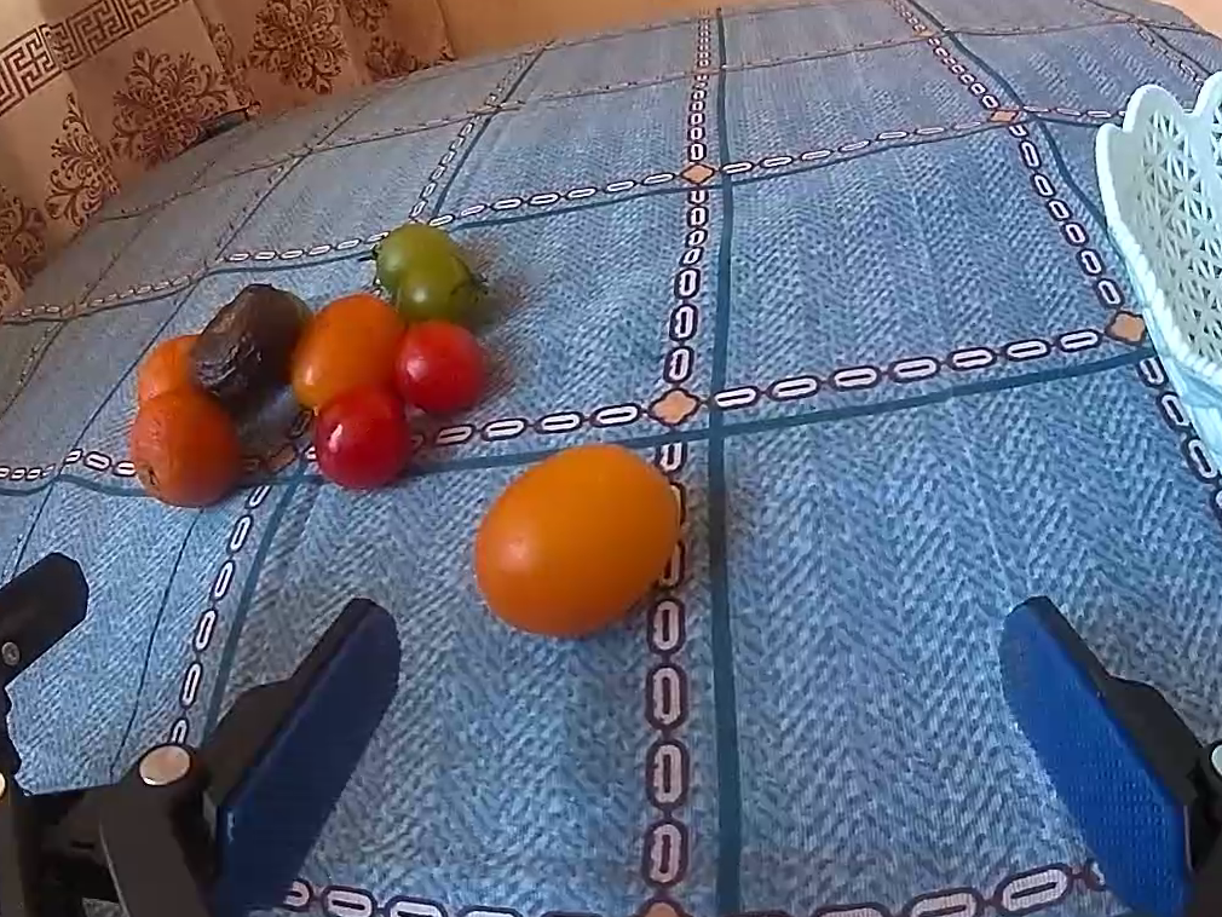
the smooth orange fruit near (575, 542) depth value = 14.2 centimetres
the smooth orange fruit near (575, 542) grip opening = 4.5 centimetres
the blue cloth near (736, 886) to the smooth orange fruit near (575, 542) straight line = 7.2 centimetres
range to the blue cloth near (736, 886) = 11.0 centimetres
